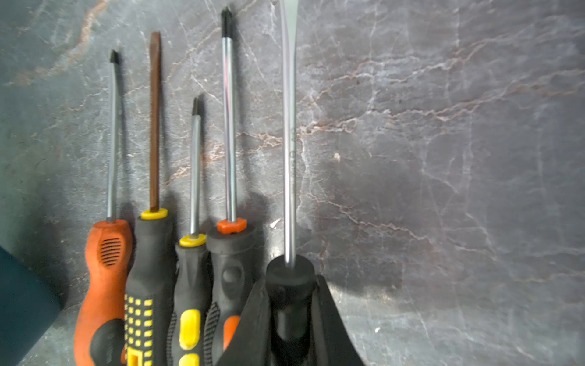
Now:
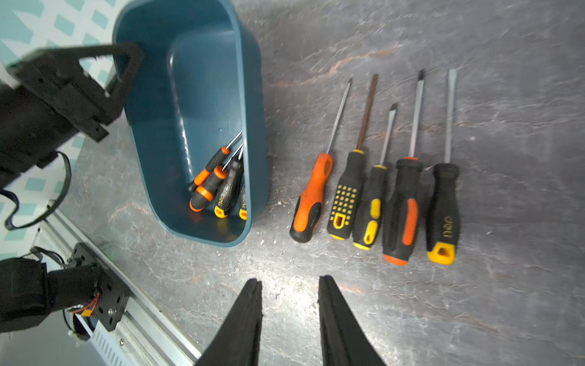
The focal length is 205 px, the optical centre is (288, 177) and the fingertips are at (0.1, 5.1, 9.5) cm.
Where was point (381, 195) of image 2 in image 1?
[203, 294]
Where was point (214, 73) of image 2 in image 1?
out of view
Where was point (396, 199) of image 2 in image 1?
[210, 315]
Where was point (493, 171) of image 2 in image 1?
[377, 221]
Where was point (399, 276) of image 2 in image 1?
out of view
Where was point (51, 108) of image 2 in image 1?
out of view
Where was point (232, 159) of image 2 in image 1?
out of view
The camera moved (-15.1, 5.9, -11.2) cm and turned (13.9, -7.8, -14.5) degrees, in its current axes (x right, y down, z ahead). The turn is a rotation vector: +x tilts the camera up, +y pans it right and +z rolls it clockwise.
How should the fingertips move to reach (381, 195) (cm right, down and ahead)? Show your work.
Same point in image 1: (203, 294)
Lens distortion: small
With the camera's turn undone = (203, 294) rotated by (-13.9, 7.8, 14.5) degrees = (187, 334)
Disparity in x = 187 - 381 = -194 px
Pixels from centre = 187 - 288 = -101 px
Depth = (focal length · move right - pixels from centre · move ahead) / disparity = (205 · (-15.1) - (-101) · (-11.2)) / (-194) = (-3095.5 - 1131.2) / (-194) = -4226.7 / (-194) = 21.8 cm
Right of the camera ≈ 10.0 cm
Down from the camera ≈ 1.8 cm
Offset = (right, down, depth) - fingertips = (10.0, 1.8, 21.8) - (0.1, 5.1, 9.5) = (9.9, -3.3, 12.3) cm
Between the fingers? no
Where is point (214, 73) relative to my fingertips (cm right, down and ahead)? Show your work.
Same point in image 1: out of view, so can't triangulate
Depth ≈ 26.4 cm
Right of the camera ≈ -9.5 cm
Down from the camera ≈ -12.5 cm
Offset = (right, down, depth) - fingertips = (-9.5, -12.5, 26.4) - (0.1, 5.1, 9.5) = (-9.6, -17.6, 16.9) cm
Between the fingers? no
